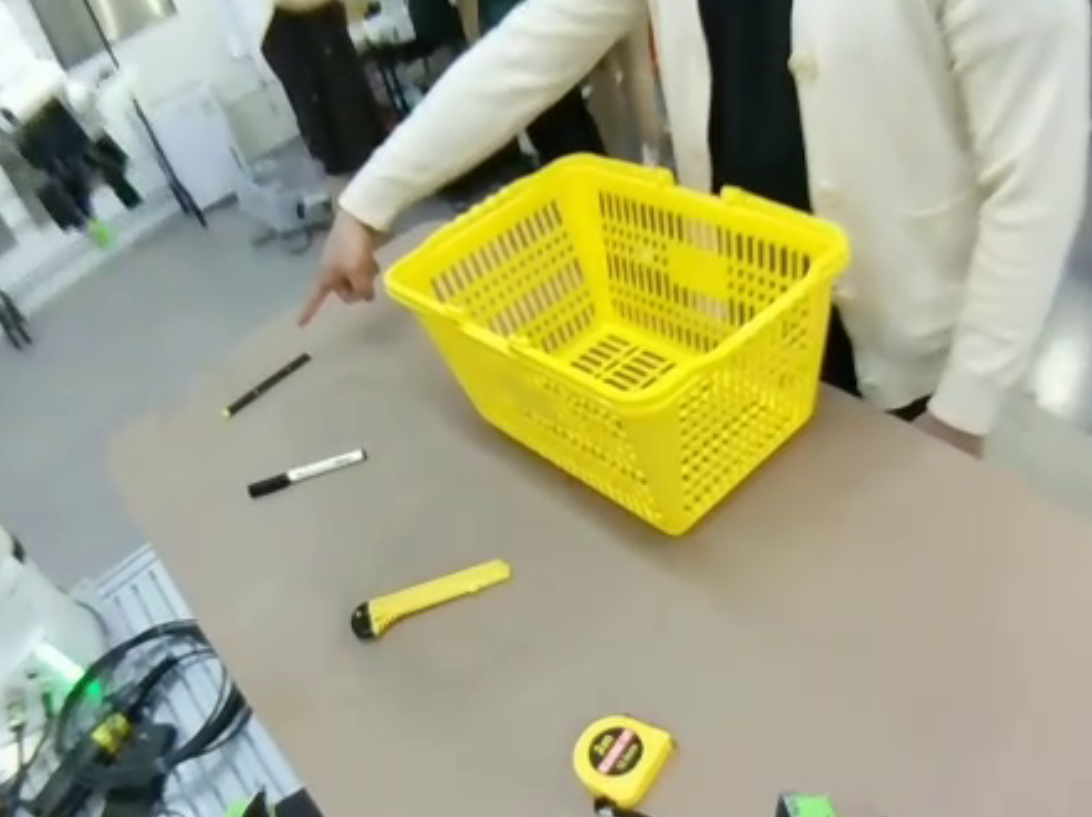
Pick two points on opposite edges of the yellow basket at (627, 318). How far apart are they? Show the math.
Real size ≈ 27.6 cm
Edges: (534, 448), (694, 191)
Size in the image = √((694 - 534)² + (448 - 191)²) = 303 px
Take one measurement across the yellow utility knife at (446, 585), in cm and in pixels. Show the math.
Real size ≈ 14.1 cm
Edges: (352, 628), (501, 561)
Size in the image = √((501 - 352)² + (628 - 561)²) = 163 px
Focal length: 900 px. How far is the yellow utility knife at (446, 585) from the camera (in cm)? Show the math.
Depth = focal length × real size / size in the image = 900 × 14.1 / 163 = 77.9 cm
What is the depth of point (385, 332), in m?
1.09
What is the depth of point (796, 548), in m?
0.70
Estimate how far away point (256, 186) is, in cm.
360.2
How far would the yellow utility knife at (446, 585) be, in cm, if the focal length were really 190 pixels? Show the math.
Depth = focal length × real size / size in the image = 190 × 14.1 / 163 = 16.4 cm
